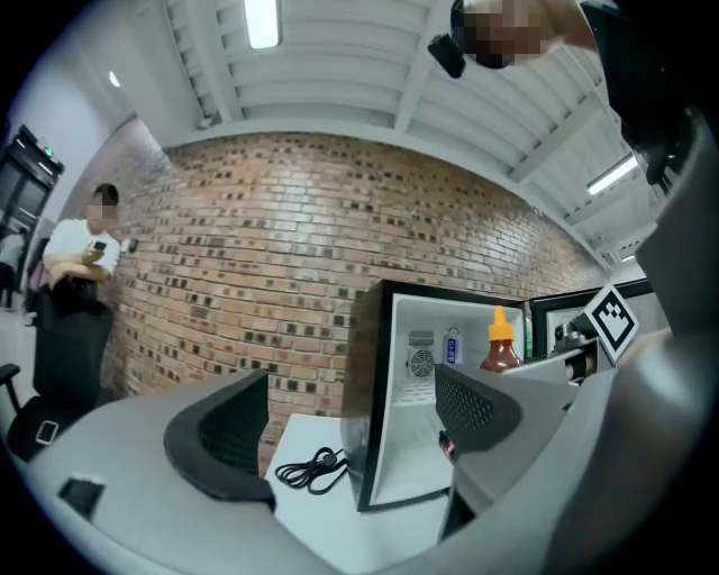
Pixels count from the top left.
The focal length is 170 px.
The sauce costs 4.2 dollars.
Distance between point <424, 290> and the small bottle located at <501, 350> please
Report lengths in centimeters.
Roughly 16.0 centimeters.
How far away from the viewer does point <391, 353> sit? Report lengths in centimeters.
Roughly 25.8 centimeters.
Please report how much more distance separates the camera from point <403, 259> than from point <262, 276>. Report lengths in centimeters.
Roughly 12.3 centimeters.
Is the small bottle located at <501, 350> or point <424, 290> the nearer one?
The small bottle located at <501, 350>.
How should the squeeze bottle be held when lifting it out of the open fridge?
Upright, with a gentle grip around its body
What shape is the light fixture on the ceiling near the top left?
Rectangular
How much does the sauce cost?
4.2 dollars
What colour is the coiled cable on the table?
Black
